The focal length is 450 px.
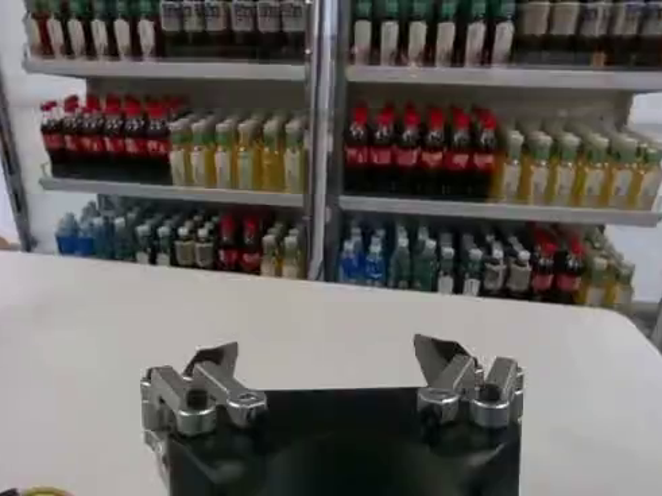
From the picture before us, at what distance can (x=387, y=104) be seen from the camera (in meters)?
1.481

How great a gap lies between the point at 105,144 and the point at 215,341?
1135 mm

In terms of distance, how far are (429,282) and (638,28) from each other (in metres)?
0.842

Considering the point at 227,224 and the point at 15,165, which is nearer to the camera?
the point at 227,224

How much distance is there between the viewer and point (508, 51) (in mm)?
1204

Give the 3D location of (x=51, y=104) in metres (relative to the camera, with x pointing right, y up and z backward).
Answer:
(-0.907, 0.465, -1.420)

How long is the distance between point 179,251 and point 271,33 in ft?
2.368

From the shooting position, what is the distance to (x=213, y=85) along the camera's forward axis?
1.543 metres

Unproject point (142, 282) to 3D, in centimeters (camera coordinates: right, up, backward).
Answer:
(-26.9, -4.9, -62.6)

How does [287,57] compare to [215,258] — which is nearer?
[287,57]

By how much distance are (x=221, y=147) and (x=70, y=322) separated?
36.07 inches

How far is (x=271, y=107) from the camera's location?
1552mm

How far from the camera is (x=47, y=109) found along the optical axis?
140.0cm

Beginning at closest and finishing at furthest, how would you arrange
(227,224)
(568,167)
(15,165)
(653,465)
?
1. (653,465)
2. (568,167)
3. (227,224)
4. (15,165)

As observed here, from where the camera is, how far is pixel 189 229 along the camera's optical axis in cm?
147.2

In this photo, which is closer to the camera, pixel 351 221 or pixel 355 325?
pixel 355 325

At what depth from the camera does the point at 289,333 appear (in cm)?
52.3

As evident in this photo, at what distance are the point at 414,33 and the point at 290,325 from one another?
0.986m

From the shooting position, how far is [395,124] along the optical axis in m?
1.327

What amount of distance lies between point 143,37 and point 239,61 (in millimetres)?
296

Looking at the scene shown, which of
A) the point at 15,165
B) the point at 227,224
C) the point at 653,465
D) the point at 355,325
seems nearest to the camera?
the point at 653,465

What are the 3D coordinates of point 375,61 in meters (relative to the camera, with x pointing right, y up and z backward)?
(0.123, 0.518, -1.255)

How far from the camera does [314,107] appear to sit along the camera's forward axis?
3.848 feet
